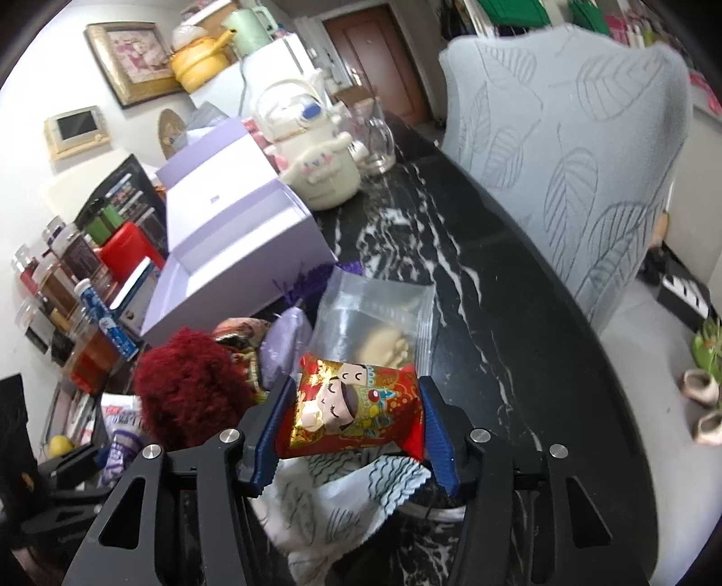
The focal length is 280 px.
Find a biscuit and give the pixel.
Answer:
(379,325)

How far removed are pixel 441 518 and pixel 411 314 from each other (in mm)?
124

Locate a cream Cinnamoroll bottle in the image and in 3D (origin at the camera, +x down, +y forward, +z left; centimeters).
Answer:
(316, 158), at (-17.5, 29.0, 4.6)

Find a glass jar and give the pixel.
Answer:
(377,144)

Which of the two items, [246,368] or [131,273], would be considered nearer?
[246,368]

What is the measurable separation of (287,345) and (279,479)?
84 millimetres

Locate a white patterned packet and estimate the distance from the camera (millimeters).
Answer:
[343, 501], 84 millimeters

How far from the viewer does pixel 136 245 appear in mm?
379

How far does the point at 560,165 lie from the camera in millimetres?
214

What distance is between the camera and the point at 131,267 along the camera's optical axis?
1.228ft

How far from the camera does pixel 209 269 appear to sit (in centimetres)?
39.2

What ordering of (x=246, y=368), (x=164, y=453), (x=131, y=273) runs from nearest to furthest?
1. (x=164, y=453)
2. (x=246, y=368)
3. (x=131, y=273)

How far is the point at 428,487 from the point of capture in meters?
0.117

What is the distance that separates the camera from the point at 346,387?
0.099 metres

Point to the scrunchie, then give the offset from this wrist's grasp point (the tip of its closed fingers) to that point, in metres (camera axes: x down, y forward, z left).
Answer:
(194,388), offset (0.001, -0.020, 0.075)

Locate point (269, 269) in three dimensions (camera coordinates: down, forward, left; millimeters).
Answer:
(-36, 251, 81)

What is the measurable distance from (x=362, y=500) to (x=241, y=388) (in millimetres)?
77

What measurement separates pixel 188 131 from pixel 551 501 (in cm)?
87.8

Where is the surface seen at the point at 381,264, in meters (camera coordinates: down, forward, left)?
(-0.039, 0.247, -0.023)

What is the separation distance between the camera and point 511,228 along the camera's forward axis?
219 millimetres

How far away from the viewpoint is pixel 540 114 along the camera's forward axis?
0.222 metres

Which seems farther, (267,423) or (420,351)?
(420,351)

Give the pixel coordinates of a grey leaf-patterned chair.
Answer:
(587, 158)
